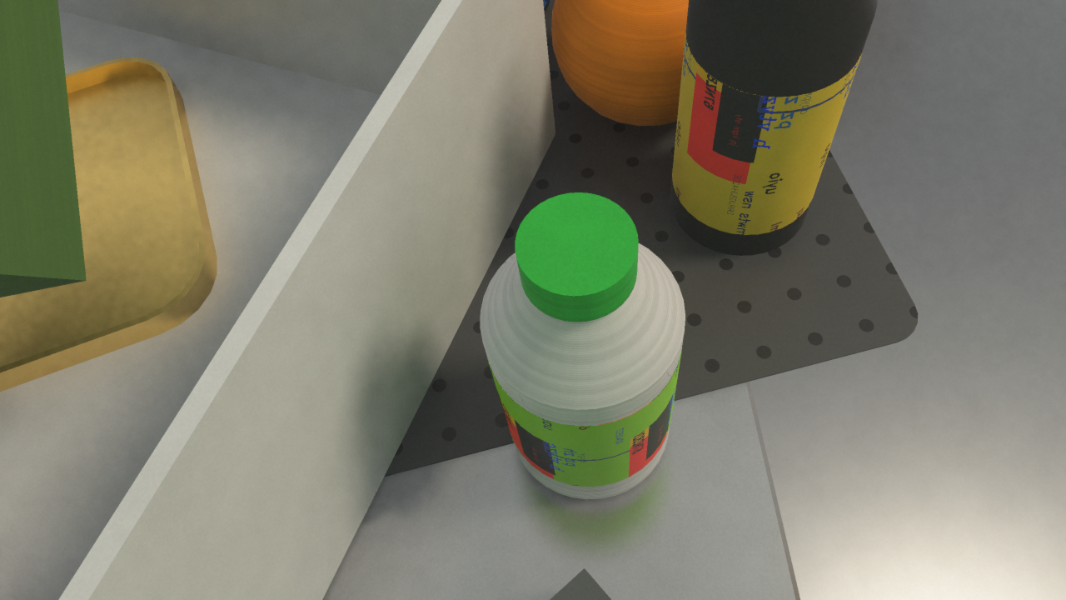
**Question:** Depth reading at the surface at (267, 52) in centimetres?
**Answer:** Roughly 39.8 cm.

**Question:** In terms of distance to the camera, which is greater: the bottle at pixel (585, 347) or the surface at (644, 235)?
**Answer:** The surface at (644, 235).

**Question:** Length of the straight line joining the bottle at pixel (585, 347) and the surface at (532, 334) in centimetres?
**Answer:** Roughly 1.4 cm.

**Question:** How far from the camera would you say the surface at (339, 384) is in centimetres?
**Answer:** Roughly 24.7 cm.

**Question:** I need to know which is nearer the camera, the surface at (285, 96) or the surface at (532, 334).
**Answer:** The surface at (532, 334).

**Question:** the depth at the surface at (218, 384) in centimetres?
**Answer:** Roughly 19.1 cm.

**Question:** What's the camera's distance to the surface at (480, 597) in centimetres?
**Answer:** Roughly 28.0 cm.

